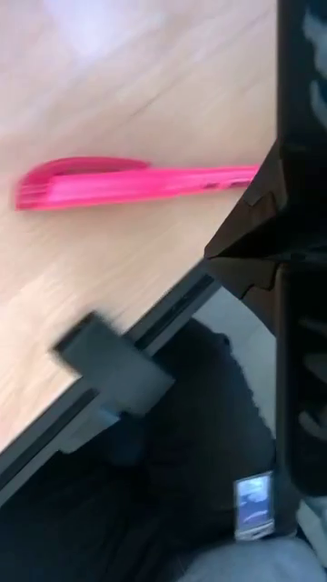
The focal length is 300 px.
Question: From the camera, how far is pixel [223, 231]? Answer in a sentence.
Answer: Relative to the camera, pixel [223, 231] sits at a depth of 8.6 cm.

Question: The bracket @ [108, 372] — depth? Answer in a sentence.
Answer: From the lens, the bracket @ [108, 372] is about 12.2 cm away.

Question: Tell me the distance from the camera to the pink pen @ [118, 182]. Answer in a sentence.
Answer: From the viewpoint of this photo, the pink pen @ [118, 182] is 11.0 cm away.

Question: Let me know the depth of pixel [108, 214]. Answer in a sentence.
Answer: Looking through the camera, pixel [108, 214] is about 11.5 cm away.

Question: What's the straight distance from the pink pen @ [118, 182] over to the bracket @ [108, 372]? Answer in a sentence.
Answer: As the crow flies, the pink pen @ [118, 182] to the bracket @ [108, 372] is 7.5 cm.

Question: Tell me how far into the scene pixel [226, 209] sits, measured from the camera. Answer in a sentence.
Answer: The picture puts pixel [226, 209] at a depth of 13.6 cm.

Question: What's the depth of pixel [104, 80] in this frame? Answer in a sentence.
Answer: The distance between the camera and pixel [104, 80] comes out to 10.5 cm.

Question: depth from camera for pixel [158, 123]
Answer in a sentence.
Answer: Pixel [158, 123] has a depth from the camera of 11.6 cm.

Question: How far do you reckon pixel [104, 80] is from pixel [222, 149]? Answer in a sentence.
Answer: Pixel [222, 149] lies at a distance from pixel [104, 80] of about 5.5 cm.

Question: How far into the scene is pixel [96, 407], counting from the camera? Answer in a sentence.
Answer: Pixel [96, 407] sits 12.4 cm from the camera.

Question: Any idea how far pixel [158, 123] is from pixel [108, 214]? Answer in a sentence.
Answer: Pixel [158, 123] and pixel [108, 214] are 4.2 cm apart.

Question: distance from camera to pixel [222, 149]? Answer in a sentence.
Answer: The distance from the camera to pixel [222, 149] is 13.0 cm.

